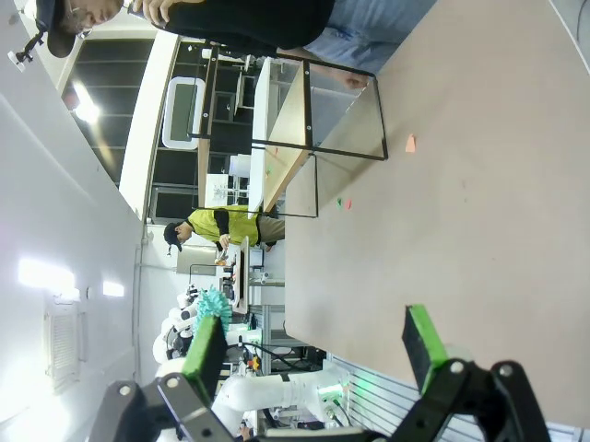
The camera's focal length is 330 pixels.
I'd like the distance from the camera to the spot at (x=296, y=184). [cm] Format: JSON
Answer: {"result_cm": 121.3}
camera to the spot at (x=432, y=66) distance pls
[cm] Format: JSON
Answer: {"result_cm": 44.9}
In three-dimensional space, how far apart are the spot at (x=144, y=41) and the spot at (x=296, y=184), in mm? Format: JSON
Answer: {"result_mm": 5511}
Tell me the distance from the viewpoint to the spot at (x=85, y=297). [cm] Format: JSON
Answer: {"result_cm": 307.7}
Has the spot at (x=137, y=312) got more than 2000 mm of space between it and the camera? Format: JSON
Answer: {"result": true}
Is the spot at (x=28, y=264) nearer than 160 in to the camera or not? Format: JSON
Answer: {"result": true}
